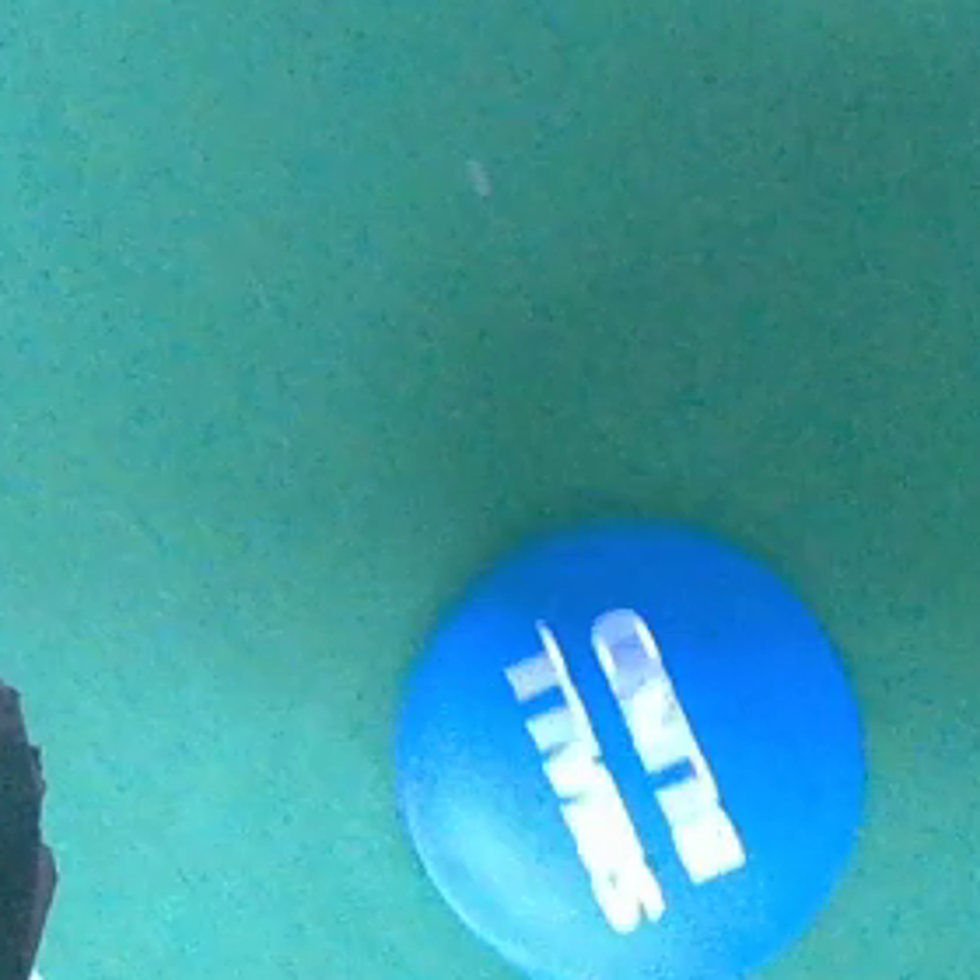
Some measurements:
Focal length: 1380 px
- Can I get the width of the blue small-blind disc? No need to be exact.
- Around 0.05 m
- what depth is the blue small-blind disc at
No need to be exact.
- Around 0.14 m
